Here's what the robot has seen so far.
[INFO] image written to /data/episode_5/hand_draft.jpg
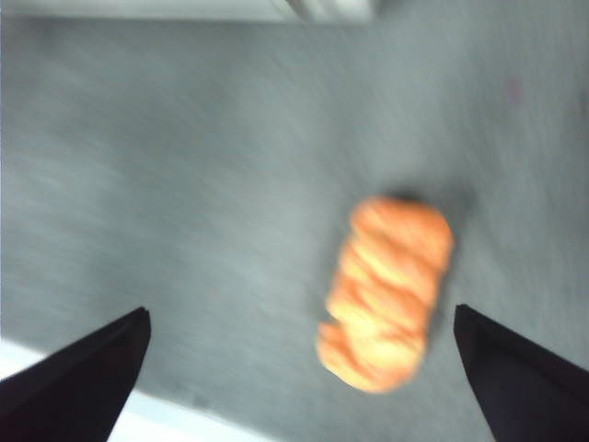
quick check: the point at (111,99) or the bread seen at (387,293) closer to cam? The bread seen at (387,293).
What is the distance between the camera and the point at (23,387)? Around 7.9 centimetres.
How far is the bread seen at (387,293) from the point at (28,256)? Around 31.3 centimetres.
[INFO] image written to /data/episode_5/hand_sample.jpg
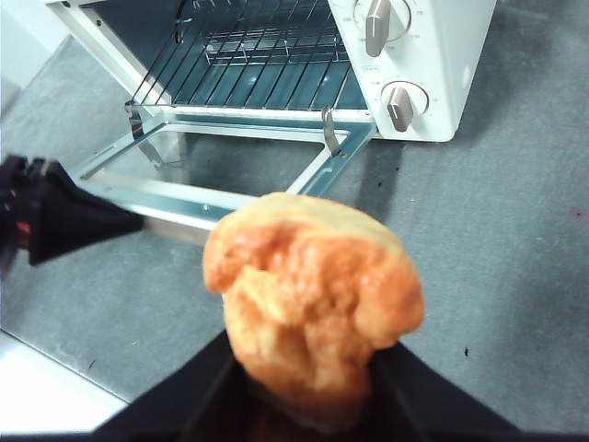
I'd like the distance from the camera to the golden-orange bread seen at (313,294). Around 8.0 centimetres.
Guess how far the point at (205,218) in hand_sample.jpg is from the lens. Around 29.2 centimetres.
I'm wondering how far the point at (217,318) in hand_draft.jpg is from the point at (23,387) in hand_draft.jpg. Around 22.5 centimetres.
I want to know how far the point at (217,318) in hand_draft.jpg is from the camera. Around 30.0 centimetres.
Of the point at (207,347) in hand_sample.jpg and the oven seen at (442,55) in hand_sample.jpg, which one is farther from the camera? The oven seen at (442,55) in hand_sample.jpg.
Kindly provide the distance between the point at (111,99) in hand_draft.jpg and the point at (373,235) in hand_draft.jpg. Around 26.0 centimetres.
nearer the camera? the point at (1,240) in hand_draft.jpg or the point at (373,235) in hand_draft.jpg The point at (373,235) in hand_draft.jpg.
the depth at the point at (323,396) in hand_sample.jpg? Around 8.1 centimetres.
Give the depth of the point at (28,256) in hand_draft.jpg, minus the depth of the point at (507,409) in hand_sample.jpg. 9.8 centimetres.
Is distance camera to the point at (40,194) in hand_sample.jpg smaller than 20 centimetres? No.
